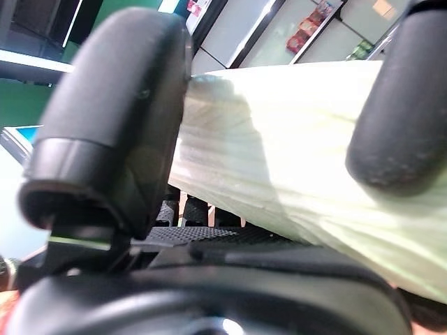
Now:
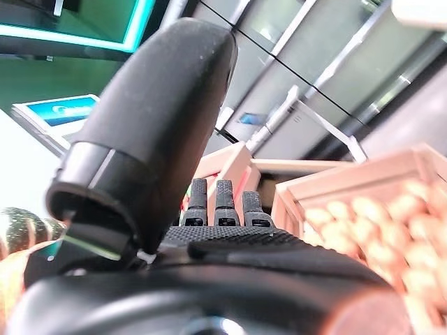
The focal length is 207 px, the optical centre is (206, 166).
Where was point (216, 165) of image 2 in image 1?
hidden
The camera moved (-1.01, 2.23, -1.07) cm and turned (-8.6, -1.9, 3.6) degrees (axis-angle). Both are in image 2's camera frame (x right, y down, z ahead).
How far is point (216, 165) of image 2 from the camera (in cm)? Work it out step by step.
Match in image 1: hidden, so can't triangulate
Estimated depth ≈ 56.5 cm
